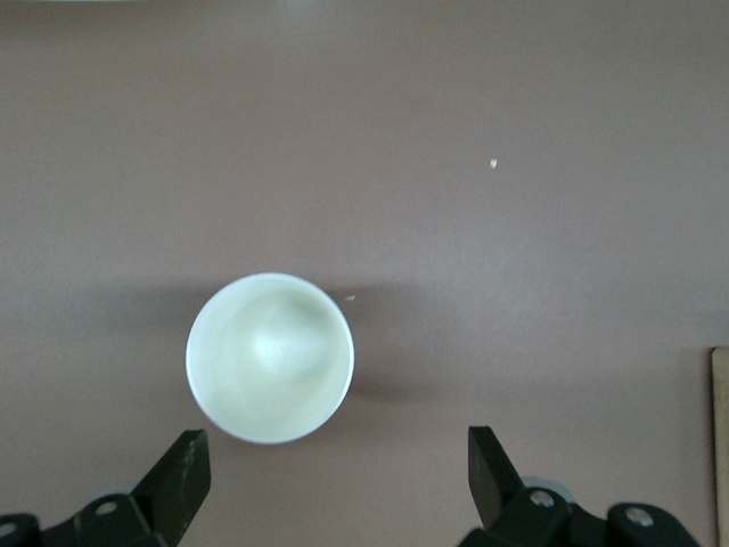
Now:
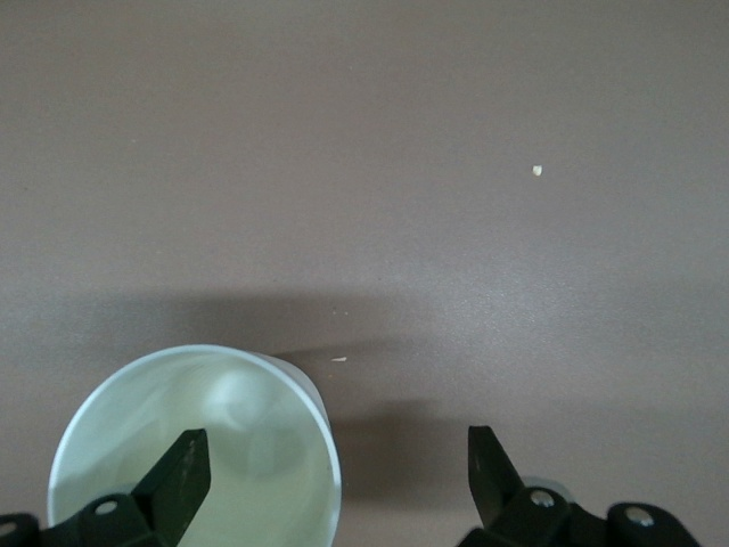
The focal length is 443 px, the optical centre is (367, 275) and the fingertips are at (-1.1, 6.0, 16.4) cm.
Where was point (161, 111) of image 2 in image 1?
[220, 114]
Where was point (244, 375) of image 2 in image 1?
[280, 319]
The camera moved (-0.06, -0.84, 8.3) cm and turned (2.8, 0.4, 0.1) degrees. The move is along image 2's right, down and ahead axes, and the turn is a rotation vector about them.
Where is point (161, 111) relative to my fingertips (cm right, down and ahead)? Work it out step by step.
Match in image 1: (220, 114)
Lens distortion: small
Corrected for the turn = (220, 114) rotated by (-2.8, -0.4, -0.1) degrees = (219, 138)
Disparity in x = 219 - 161 = 58 px
Pixels from centre = 219 - 367 = -148 px
Depth = (focal length * move right - pixels from centre * move ahead) / disparity = (443 * (-0.06) - (-148) * 8.3) / 58 = (-26.58 - (-1228.4)) / 58 = 1201.82 / 58 = 20.7 cm
Right of the camera ~ -9.8 cm
Down from the camera ~ -7.8 cm
Offset = (right, down, depth) - fingertips = (-9.8, -7.8, 20.7) - (-1.1, 6.0, 16.4) = (-8.7, -13.8, 4.3) cm
Would closing now pinch that exact spot? no
